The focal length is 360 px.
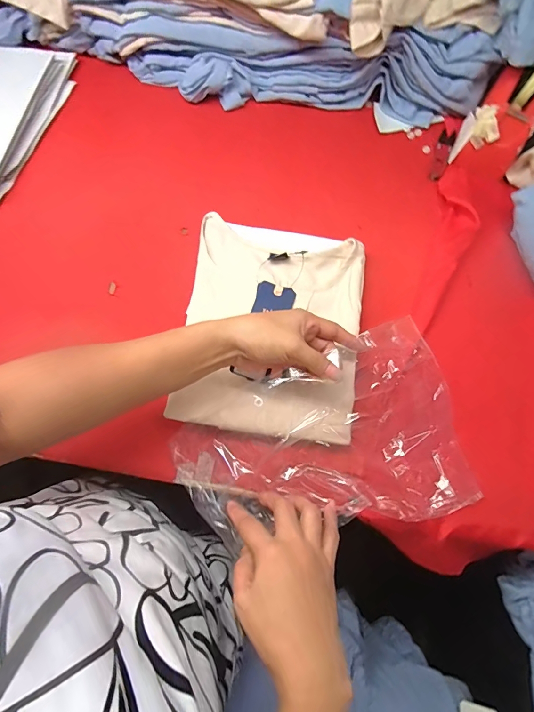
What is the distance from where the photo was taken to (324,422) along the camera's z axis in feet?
1.24

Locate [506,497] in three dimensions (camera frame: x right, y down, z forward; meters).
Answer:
(0.269, 0.157, 0.410)

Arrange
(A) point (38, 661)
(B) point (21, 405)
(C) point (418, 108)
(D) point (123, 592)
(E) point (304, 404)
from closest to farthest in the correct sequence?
1. (A) point (38, 661)
2. (D) point (123, 592)
3. (B) point (21, 405)
4. (E) point (304, 404)
5. (C) point (418, 108)

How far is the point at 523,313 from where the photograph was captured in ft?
1.54

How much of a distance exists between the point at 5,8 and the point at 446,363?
851 mm

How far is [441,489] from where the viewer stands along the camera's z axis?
15.66 inches

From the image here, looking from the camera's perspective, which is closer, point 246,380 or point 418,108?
point 246,380

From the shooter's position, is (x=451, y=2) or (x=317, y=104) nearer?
(x=451, y=2)

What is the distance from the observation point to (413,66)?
49.1 centimetres

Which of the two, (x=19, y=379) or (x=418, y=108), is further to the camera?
(x=418, y=108)

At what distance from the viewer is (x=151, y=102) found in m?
0.57

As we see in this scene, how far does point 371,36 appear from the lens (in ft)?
1.45

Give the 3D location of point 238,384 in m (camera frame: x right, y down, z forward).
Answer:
(-0.032, 0.030, 0.404)

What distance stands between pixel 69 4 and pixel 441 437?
78.9cm

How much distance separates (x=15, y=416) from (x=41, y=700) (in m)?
0.19

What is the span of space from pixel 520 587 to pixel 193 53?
88.2 cm

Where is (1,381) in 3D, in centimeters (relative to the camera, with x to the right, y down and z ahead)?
(-21.0, 1.9, 29.4)

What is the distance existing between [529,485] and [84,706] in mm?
450

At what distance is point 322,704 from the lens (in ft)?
0.85

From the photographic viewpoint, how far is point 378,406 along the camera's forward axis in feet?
1.29

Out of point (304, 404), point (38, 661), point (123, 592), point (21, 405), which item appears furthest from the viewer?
point (304, 404)

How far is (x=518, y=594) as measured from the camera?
471mm

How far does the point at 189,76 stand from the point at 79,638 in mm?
675
